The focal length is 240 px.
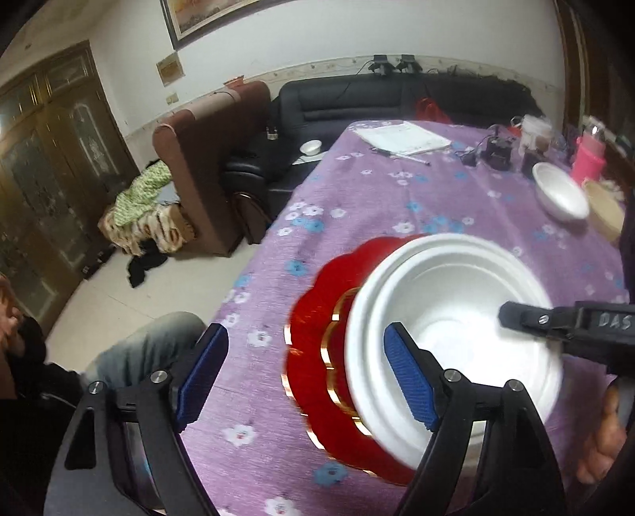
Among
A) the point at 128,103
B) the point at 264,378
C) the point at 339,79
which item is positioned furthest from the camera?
the point at 128,103

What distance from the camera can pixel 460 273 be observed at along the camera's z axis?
5.60 inches

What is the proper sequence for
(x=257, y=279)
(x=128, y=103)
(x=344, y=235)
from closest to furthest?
(x=257, y=279) < (x=344, y=235) < (x=128, y=103)

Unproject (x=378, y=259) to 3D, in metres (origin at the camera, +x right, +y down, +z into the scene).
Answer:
(0.063, -0.001, 0.206)

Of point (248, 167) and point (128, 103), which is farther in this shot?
point (128, 103)

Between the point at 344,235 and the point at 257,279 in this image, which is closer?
the point at 257,279

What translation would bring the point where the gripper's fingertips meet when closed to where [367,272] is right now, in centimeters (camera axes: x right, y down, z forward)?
(5.3, -2.4, 7.4)

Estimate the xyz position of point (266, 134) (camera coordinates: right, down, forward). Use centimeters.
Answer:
(-25.2, -80.7, 142.2)

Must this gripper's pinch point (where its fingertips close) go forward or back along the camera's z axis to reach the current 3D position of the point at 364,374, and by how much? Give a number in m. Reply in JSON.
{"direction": "back", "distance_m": 0.028}

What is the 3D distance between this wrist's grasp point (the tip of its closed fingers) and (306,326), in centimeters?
4.6

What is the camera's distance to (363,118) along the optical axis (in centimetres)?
123.6

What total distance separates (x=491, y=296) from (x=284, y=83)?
6.238 feet

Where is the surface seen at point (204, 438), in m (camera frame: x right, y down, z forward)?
(-0.083, 0.147, 0.150)

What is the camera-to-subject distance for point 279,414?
16.2cm

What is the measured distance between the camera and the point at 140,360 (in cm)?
39.3

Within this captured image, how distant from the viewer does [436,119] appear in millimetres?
761

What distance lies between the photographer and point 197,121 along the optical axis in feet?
3.224

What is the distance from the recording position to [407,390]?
7.8 cm

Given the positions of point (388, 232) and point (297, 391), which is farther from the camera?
point (388, 232)

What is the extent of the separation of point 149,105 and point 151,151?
604 mm

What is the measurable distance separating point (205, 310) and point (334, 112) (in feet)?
4.506

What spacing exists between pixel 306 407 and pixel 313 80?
1699 millimetres

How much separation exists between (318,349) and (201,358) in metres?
0.102

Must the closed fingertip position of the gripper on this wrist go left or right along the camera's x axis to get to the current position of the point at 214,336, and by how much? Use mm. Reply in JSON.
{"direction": "left", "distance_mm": 39}

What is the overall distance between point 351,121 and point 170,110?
1.836 m

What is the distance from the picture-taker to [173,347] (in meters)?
0.437

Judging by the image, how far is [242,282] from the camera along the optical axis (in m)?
0.269
